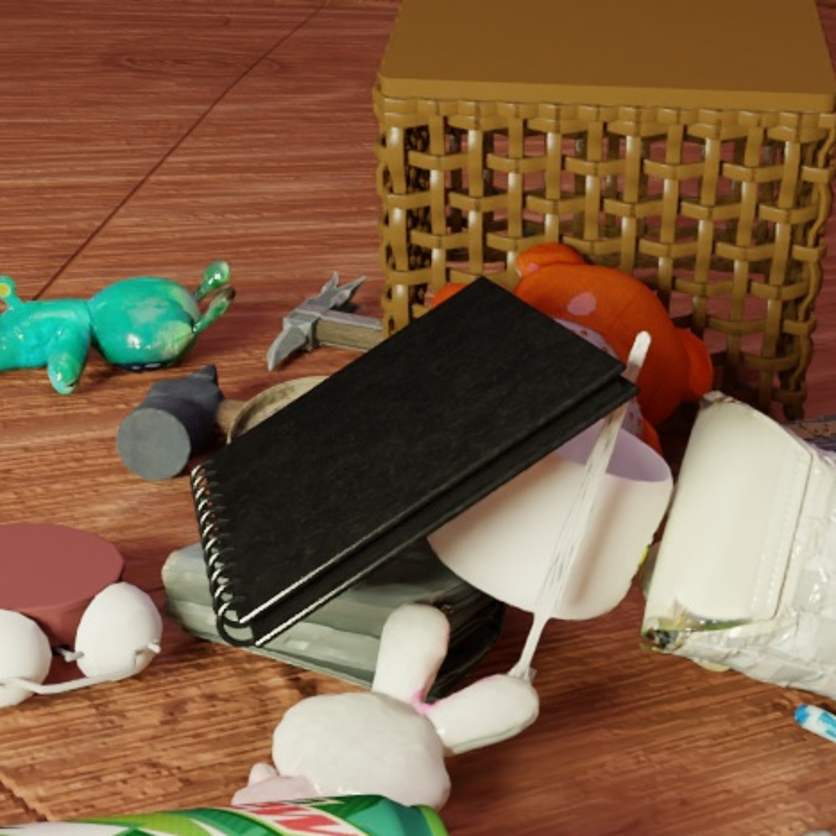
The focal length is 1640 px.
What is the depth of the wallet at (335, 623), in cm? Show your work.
Opposite edges: (162, 580), (502, 627)
Physical size ≈ 14.9 cm
Apparent size = sqrt((502 - 162)^2 + (627 - 580)^2) = 343 px
Depth = focal length * physical size / apparent size = 1640 * 14.9 / 343 = 71.2 cm
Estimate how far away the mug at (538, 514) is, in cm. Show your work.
Opposite edges: (477, 589), (666, 461)
Physical size ≈ 9.8 cm
Apparent size = sqrt((666 - 477)^2 + (589 - 461)^2) = 228 px
Depth = focal length * physical size / apparent size = 1640 * 9.8 / 228 = 70.5 cm
